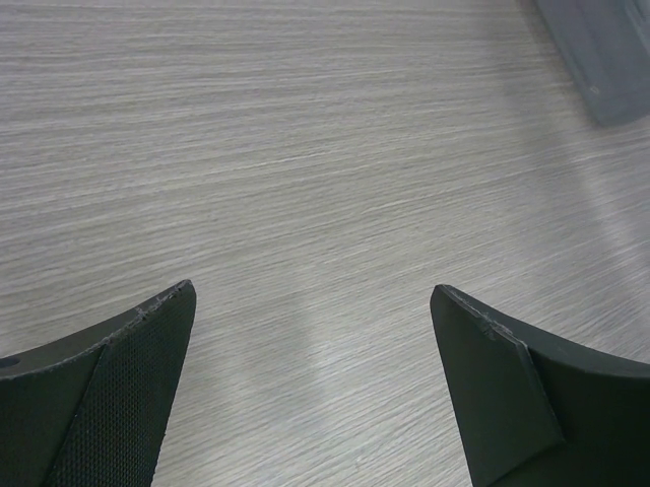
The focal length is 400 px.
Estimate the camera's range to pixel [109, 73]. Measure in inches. I'd estimate 10.3 in.
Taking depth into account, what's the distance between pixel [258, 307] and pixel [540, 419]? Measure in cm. Approximately 19.7 cm.
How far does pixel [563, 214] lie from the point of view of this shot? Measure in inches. About 15.2 in.
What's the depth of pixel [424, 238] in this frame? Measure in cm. Estimated at 31.8 cm.
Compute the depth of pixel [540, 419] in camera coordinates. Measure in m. Somewhere near 0.080 m.
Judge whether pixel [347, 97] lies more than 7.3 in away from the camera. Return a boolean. True
